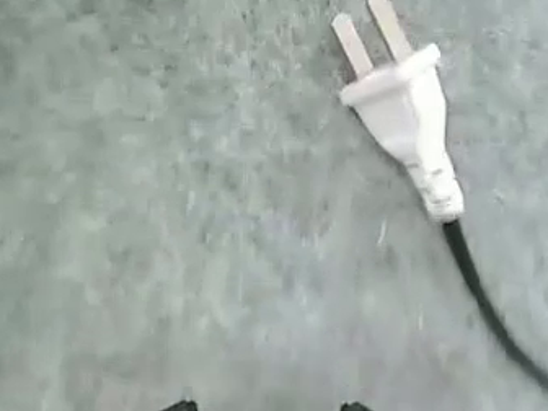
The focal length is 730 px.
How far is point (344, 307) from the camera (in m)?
0.179
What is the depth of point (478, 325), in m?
0.199
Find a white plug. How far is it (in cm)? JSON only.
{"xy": [398, 100], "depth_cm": 17.0}
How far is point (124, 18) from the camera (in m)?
0.160
